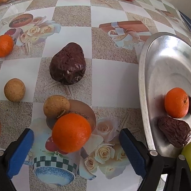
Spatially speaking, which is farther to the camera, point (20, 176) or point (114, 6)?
point (114, 6)

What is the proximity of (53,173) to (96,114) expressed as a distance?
0.081 metres

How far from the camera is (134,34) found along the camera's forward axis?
0.162 meters

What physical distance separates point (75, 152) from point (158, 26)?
0.871 ft

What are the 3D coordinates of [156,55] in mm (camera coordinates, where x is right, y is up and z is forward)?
(96, 61, 148)

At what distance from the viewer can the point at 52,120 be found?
0.113m

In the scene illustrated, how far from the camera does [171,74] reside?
157 mm

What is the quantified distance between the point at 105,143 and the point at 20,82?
112mm

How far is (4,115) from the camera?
0.339ft

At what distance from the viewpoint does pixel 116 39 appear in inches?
6.08

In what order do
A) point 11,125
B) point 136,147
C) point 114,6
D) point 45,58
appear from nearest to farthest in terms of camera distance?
point 136,147
point 11,125
point 45,58
point 114,6

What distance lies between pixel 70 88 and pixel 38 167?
9.6 centimetres

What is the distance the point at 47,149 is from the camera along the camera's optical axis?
10.2 cm

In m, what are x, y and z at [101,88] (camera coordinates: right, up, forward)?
(0.008, 0.008, 0.131)

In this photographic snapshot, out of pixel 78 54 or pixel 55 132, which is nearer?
pixel 55 132

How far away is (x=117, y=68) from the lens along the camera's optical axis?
0.142 metres

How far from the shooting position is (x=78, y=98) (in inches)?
4.86
